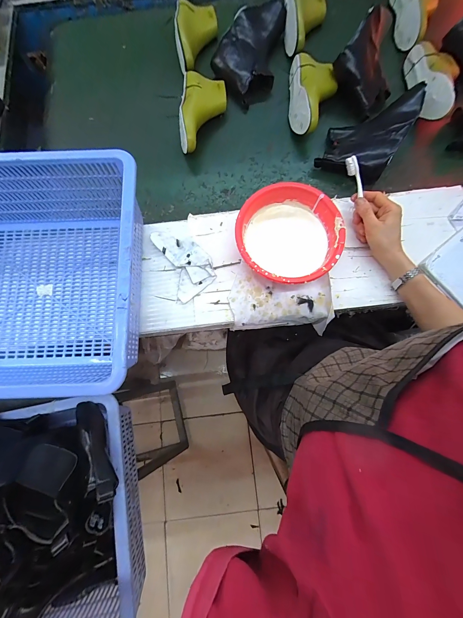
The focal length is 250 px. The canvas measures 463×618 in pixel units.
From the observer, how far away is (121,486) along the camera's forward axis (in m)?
0.384

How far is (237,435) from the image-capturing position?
1144 millimetres

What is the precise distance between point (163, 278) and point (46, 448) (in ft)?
1.081

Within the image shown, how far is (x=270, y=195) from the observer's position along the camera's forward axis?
48.2cm

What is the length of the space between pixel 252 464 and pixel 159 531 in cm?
47.5

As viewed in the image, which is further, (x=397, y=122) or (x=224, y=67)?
(x=224, y=67)

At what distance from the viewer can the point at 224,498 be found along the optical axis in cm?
109.8

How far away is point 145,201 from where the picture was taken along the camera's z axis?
599 millimetres

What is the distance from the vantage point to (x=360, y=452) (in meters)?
0.179

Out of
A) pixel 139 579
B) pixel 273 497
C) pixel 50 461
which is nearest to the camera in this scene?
pixel 50 461

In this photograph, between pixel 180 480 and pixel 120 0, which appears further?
pixel 180 480

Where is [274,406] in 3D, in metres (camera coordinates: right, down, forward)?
(0.083, 0.187, 0.479)

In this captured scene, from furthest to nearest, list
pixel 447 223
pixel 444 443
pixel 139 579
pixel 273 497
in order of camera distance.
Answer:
pixel 273 497 > pixel 447 223 > pixel 139 579 > pixel 444 443

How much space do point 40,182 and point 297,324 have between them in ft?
1.783

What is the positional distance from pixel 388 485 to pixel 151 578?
142.4cm

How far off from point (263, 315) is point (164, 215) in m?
0.335

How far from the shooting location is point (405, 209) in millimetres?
532

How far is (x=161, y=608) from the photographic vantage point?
0.976 meters

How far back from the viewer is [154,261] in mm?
519

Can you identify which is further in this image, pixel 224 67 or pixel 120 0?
pixel 120 0

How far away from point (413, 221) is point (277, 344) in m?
0.386

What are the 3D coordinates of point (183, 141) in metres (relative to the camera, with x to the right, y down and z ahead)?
(-0.114, -0.398, 0.593)

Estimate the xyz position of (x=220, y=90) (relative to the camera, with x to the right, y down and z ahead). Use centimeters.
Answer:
(-2.7, -54.3, 62.0)
